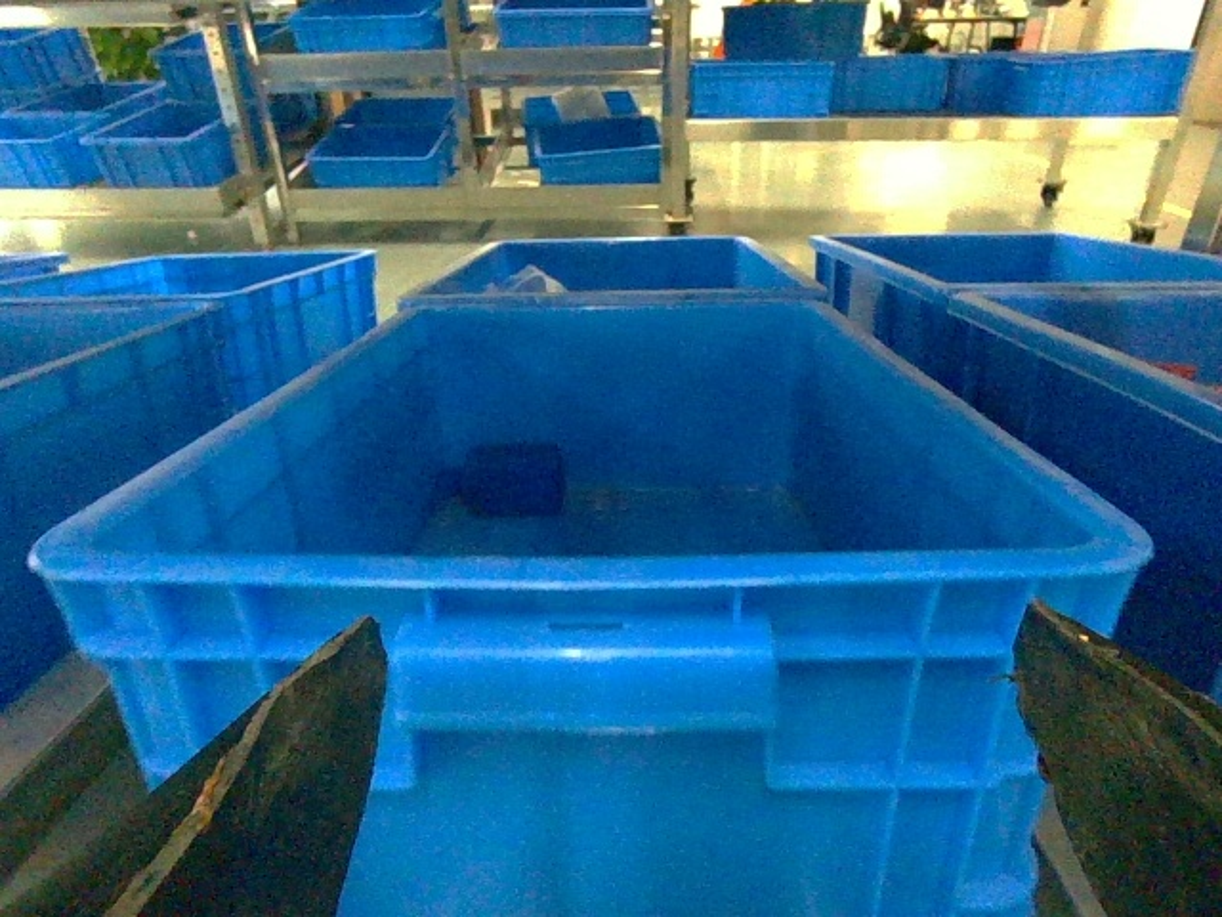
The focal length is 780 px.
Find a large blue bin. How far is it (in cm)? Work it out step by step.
Location: (715, 688)
Endpoints: (62, 604), (1119, 604)
Span in pixels = 1119 - 62 = 1057 px
Physical span ≈ 29.6 cm
Depth = focal length · physical span / span in pixels = 780 · 29.6 / 1057 = 21.8 cm
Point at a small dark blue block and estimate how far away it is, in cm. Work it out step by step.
Location: (510, 478)
Endpoints: (463, 480), (564, 480)
Span in pixels = 564 - 463 = 101 px
Physical span ≈ 7.6 cm
Depth = focal length · physical span / span in pixels = 780 · 7.6 / 101 = 58.7 cm
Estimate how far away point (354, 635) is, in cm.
9.7
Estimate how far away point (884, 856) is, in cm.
24.0
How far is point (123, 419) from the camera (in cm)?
49.9
